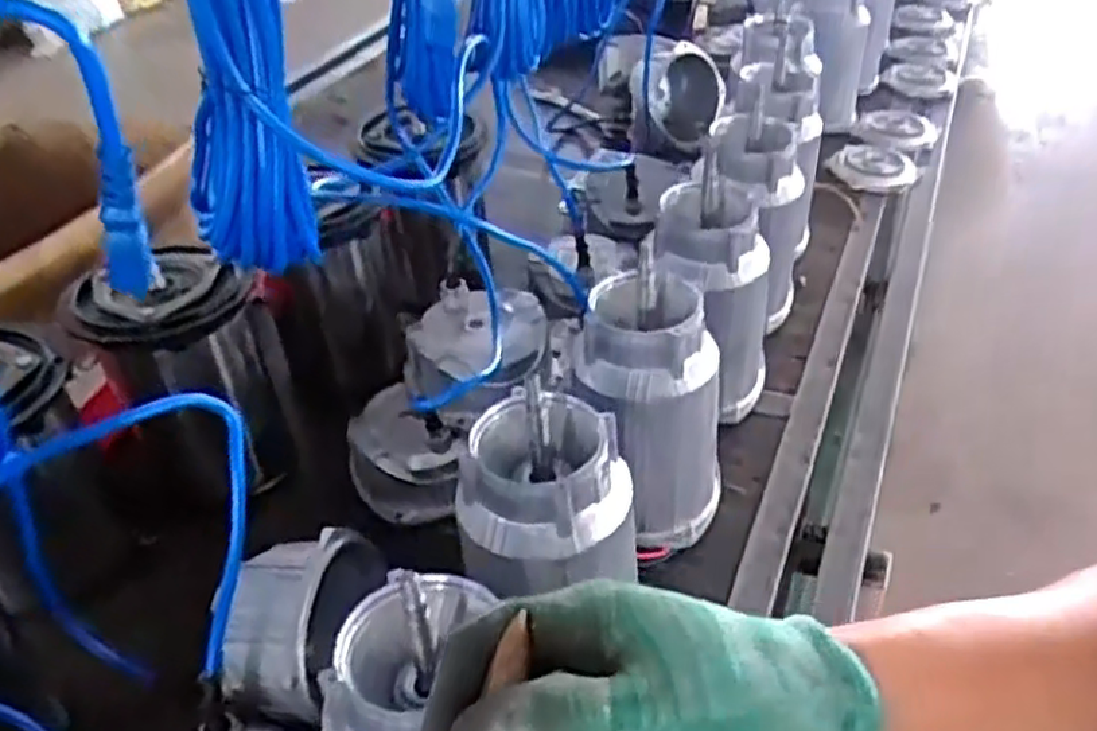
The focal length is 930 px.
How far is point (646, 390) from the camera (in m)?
0.73
